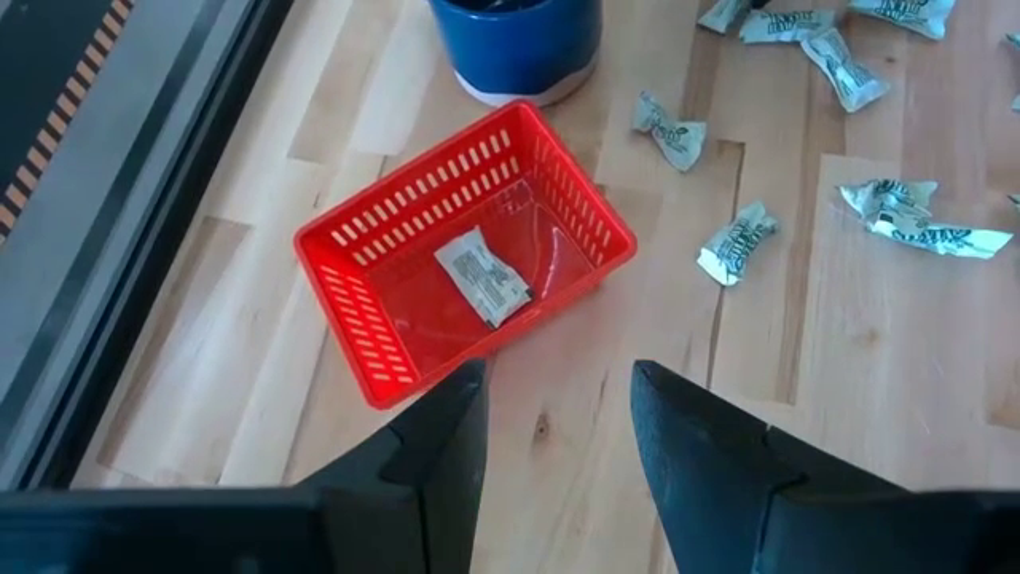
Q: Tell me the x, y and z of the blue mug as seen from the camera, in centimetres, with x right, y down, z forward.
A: [0.4, -14.0, 28.8]
